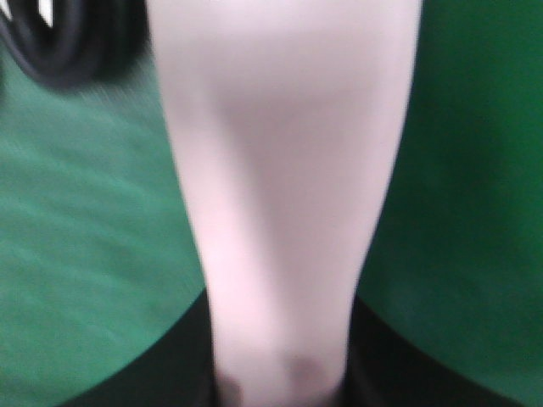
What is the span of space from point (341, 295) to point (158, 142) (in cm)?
8.5

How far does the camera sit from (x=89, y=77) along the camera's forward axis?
0.12 m

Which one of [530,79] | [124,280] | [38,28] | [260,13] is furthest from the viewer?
[124,280]

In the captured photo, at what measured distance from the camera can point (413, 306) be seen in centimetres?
16.9

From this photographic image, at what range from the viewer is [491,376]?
0.608 ft

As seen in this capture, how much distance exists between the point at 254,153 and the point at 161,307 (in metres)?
0.12

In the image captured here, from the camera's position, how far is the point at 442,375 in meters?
0.07

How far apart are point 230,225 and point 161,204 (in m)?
0.08

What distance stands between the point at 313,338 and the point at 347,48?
0.05 m

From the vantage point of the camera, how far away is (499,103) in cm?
13.5

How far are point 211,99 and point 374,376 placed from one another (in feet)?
0.18

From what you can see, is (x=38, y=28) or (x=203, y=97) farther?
(x=38, y=28)

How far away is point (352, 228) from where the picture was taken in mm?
78

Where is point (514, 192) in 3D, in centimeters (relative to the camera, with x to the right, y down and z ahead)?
(8.5, 0.1, 14.8)

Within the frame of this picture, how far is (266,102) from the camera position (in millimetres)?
70

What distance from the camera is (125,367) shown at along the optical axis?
73mm

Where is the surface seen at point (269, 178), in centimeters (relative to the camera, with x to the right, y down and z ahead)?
(0.0, -0.2, 7.4)

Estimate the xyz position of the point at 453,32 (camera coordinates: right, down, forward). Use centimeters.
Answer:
(5.5, -4.7, 12.6)

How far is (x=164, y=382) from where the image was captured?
6.8 cm

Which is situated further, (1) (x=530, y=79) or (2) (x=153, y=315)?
(2) (x=153, y=315)

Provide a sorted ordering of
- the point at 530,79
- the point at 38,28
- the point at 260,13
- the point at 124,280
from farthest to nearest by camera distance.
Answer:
the point at 124,280 → the point at 530,79 → the point at 38,28 → the point at 260,13

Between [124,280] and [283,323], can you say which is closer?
[283,323]

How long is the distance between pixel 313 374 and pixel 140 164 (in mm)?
92
